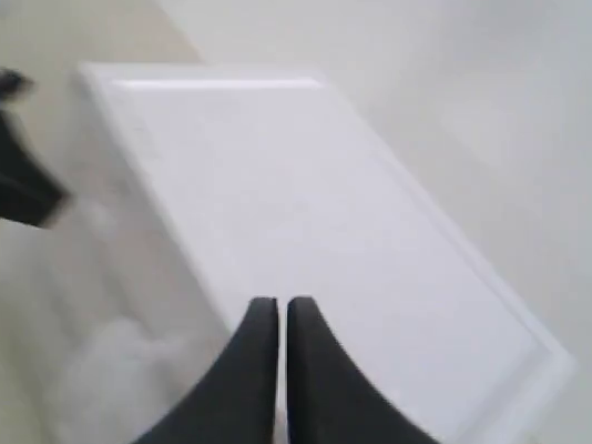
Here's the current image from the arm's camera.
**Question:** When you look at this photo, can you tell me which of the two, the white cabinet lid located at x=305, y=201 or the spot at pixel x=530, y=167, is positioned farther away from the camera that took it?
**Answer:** the spot at pixel x=530, y=167

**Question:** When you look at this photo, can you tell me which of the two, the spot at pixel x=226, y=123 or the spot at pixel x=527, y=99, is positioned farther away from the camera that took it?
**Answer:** the spot at pixel x=527, y=99

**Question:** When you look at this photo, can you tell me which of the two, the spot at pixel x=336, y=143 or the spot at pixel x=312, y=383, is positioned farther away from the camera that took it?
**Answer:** the spot at pixel x=336, y=143

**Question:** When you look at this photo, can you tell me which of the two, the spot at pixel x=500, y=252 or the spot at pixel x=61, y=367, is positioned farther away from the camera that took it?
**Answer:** the spot at pixel x=500, y=252

